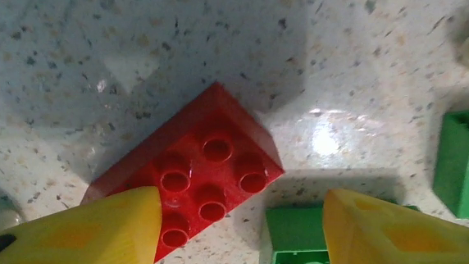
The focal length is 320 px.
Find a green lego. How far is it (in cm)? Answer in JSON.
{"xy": [299, 252], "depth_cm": 11.7}
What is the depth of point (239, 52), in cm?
10.2
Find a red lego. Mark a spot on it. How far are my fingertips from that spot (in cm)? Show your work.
Where the fingertips would meet: at (241, 205), depth ≈ 9.3 cm
Red lego: at (191, 174), depth ≈ 9.3 cm
Ahead = object depth - fingertip depth = 9.3 - 9.3 = 0.0 cm
Right of the fingertips ≈ -1.4 cm
Down from the fingertips ≈ -0.9 cm
Distance = √(ahead² + right² + down²) = √(0.0² + (-1.4)² + (-0.9)²) = 1.7 cm
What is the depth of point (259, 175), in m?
0.095
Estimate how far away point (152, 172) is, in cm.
9.3
